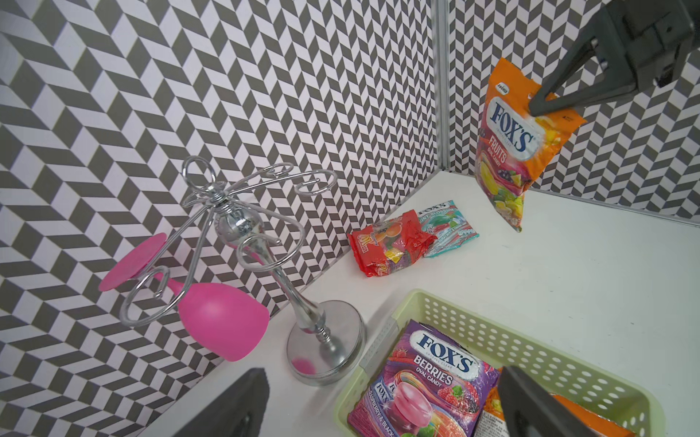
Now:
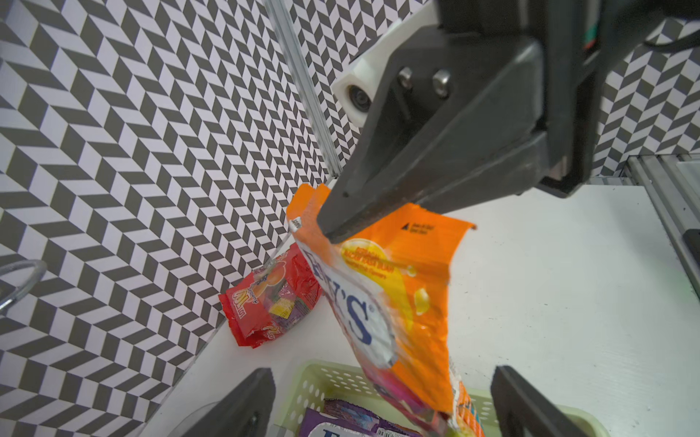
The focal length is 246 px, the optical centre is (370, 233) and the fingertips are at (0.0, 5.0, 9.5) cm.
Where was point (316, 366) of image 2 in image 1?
[422, 294]
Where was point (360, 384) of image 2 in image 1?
[449, 320]
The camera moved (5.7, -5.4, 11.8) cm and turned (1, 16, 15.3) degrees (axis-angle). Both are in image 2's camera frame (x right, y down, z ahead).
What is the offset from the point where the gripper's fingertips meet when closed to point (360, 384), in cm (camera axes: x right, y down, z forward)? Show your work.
Match in image 1: (449, 320)
Lens distortion: small
With the camera's turn undone = (449, 320) rotated by (-1, -16, -15.3) degrees = (398, 306)
Disparity in y = 306 - 384 = -78 px
Pixels from centre = 306 - 233 = 73 px
Depth = (focal length * move down - pixels from centre * move ahead) / disparity = (246 * (-5.4) - 73 * 11.8) / (-78) = (-1328.4 - 861.4) / (-78) = -2189.8 / (-78) = 28.1 cm
Right of the camera ~ -1.3 cm
Down from the camera ~ 16.1 cm
Offset = (right, down, depth) - fingertips = (-1.3, 16.1, 28.1) - (0.0, 5.0, 9.5) = (-1.3, 11.1, 18.6) cm
If I closed now, would that point be between the fingertips? no
